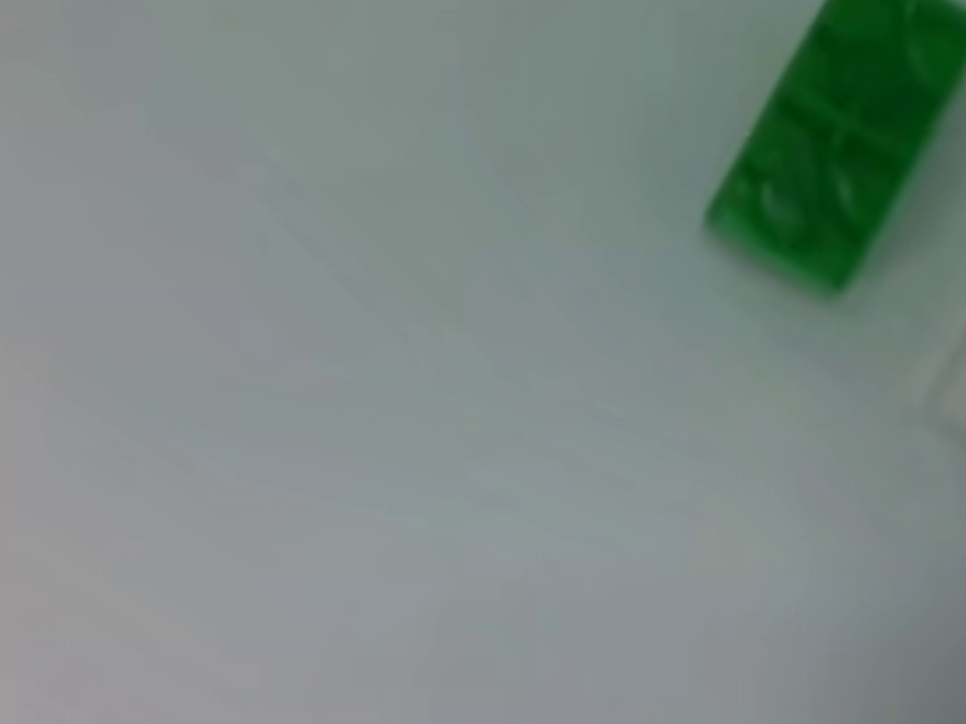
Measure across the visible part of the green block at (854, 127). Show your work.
Physical span ≈ 1.6 cm
Endpoints: (777, 84), (915, 161)
Span in the image = √((915 - 777)² + (161 - 84)²) = 158 px
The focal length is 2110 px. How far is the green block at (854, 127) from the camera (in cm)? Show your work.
Depth = focal length × physical span / span in the image = 2110 × 1.6 / 158 = 21.4 cm
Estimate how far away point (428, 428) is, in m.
0.215
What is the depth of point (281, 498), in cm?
21.2
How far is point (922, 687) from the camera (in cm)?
21.4
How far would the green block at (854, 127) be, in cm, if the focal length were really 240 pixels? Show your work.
Depth = focal length × physical span / span in the image = 240 × 1.6 / 158 = 2.4 cm
